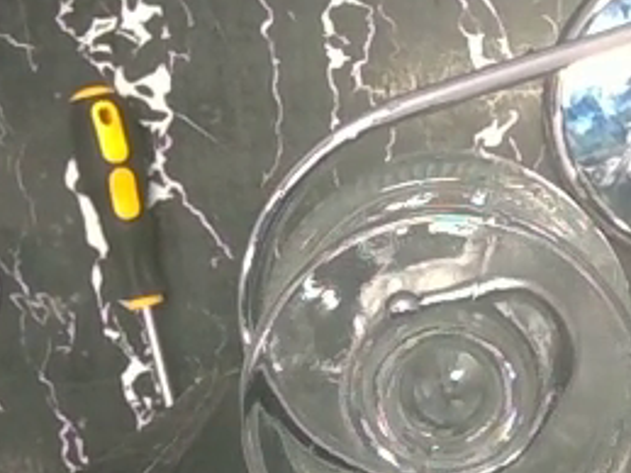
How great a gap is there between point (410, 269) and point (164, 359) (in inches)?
15.54

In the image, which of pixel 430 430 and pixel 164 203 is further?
pixel 164 203

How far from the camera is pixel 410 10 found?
0.489 metres

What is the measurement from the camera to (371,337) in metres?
0.138

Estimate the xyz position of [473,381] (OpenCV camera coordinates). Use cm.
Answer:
(2.1, 1.9, 13.6)

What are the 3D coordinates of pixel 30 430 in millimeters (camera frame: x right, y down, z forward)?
(-137, 95, 540)

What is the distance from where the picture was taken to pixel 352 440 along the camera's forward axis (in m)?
0.138

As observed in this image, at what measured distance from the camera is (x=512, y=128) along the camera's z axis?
479 millimetres

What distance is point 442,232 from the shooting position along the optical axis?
139 mm

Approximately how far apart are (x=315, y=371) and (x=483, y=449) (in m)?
0.024

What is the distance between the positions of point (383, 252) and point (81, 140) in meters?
0.381

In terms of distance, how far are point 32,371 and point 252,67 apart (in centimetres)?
18.4

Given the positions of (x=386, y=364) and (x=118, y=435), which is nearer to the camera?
(x=386, y=364)

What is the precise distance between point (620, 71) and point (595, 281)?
0.340m

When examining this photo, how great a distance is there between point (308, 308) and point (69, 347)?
412 millimetres

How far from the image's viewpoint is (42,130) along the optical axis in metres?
0.533

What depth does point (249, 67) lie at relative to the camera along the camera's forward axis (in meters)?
0.508

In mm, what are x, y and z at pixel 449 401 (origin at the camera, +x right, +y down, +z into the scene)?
(18, 21, 136)

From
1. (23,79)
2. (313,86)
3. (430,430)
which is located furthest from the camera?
(23,79)

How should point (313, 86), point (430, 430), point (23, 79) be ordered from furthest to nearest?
point (23, 79) → point (313, 86) → point (430, 430)

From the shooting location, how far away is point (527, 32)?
0.476 meters

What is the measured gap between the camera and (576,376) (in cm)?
13.6
